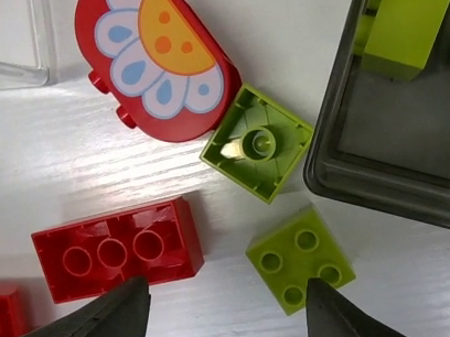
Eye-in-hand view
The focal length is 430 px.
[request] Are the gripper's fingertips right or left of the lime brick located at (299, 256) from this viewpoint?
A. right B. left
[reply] B
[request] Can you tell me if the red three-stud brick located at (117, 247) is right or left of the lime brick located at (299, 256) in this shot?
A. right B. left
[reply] B
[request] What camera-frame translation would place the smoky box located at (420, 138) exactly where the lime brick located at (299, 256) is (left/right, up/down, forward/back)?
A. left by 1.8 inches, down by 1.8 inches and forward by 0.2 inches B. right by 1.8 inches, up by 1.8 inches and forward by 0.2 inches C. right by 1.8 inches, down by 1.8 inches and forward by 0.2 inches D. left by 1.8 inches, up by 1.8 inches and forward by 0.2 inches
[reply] A
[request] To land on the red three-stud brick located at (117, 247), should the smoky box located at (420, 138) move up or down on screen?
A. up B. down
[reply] B
